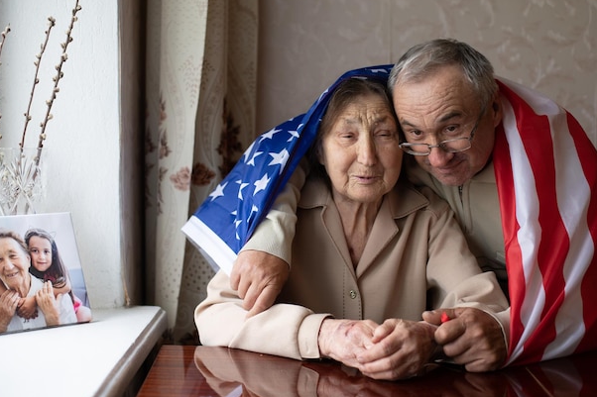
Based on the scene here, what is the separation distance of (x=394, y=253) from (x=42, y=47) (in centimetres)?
95

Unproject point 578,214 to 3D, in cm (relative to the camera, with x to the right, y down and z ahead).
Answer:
(61, 3, 151)

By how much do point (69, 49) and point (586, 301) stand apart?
132 cm

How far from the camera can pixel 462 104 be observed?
62.5 inches

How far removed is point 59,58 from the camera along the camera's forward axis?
1.67m

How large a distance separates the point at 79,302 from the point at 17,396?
460 mm

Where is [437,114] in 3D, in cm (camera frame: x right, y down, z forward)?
(32, -19, 158)

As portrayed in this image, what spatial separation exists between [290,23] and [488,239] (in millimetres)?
928

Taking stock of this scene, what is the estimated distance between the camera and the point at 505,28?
220cm

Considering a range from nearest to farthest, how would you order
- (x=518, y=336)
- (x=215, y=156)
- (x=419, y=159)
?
(x=518, y=336) < (x=419, y=159) < (x=215, y=156)

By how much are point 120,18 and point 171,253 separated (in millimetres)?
636

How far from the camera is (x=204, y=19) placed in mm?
1838

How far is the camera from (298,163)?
1.76 metres

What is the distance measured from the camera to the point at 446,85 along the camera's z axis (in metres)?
1.58

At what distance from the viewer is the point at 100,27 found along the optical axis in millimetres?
1688

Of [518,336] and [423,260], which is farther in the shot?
[423,260]

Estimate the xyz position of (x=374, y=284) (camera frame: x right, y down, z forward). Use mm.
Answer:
(184, 209, 1681)

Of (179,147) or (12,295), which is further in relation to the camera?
(179,147)

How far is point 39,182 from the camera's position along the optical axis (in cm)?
159

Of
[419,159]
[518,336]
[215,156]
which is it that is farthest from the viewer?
[215,156]

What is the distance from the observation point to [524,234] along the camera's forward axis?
4.89ft

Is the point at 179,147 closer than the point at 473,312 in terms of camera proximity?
No

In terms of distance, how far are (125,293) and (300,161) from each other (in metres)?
0.56
